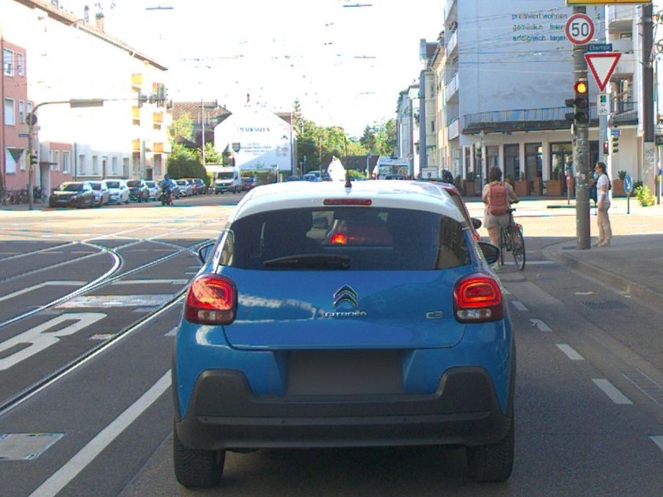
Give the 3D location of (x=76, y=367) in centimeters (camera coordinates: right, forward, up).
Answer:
(-208, 1024, -93)

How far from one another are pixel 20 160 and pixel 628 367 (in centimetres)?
5828

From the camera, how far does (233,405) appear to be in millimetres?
5603

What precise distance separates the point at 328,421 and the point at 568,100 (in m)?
69.6

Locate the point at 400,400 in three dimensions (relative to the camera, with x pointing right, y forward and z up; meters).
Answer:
(0.32, 5.56, -0.67)

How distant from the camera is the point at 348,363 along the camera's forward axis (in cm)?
560

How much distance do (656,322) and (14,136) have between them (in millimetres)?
65415

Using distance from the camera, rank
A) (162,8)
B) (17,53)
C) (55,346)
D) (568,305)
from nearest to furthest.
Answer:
(55,346) < (568,305) < (162,8) < (17,53)

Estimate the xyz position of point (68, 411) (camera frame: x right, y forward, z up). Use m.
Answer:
(-1.70, 8.16, -1.01)

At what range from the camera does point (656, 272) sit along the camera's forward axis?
16.5 meters

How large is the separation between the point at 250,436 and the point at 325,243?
1.07 meters

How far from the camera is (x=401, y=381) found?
552cm

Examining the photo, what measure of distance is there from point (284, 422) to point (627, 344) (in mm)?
6129

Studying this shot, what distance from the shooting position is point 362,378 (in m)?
5.56

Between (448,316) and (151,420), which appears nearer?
(448,316)

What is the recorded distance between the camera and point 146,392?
8.91 meters

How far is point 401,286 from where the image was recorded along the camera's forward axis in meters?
5.65

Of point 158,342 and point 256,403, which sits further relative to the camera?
point 158,342

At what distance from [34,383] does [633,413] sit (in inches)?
177

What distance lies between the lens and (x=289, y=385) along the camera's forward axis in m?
5.60

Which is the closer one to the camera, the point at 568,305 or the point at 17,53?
the point at 568,305

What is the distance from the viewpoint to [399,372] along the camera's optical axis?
5617 millimetres

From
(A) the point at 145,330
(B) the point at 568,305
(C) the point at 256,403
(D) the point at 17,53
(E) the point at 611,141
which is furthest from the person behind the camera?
(D) the point at 17,53
